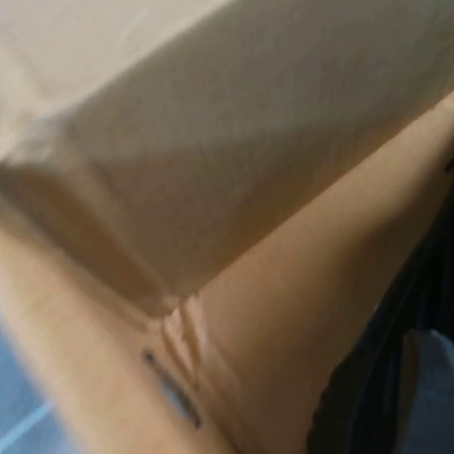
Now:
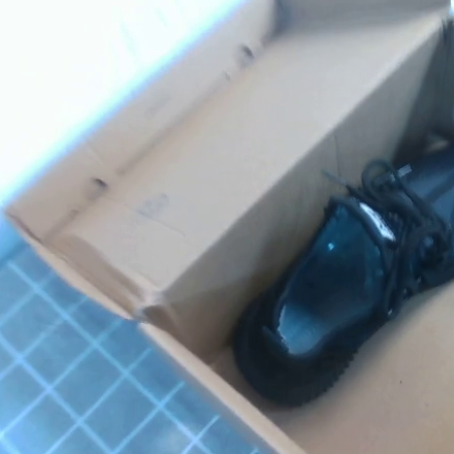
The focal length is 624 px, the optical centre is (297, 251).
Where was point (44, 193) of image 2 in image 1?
out of view
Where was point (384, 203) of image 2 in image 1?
out of view
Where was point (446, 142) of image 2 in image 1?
out of view
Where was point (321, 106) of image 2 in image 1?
out of view
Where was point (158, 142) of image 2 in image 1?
out of view
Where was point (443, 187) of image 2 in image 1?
out of view
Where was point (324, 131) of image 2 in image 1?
out of view
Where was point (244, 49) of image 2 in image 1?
out of view
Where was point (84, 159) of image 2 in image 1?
out of view
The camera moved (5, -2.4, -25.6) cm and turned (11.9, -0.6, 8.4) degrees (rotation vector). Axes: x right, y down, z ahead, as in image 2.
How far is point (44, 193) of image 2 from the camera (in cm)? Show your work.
Same point in image 1: out of view, so can't triangulate
Estimated depth ≈ 47.5 cm
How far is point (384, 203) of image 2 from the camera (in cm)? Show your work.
Same point in image 1: out of view, so can't triangulate
Estimated depth ≈ 44.6 cm
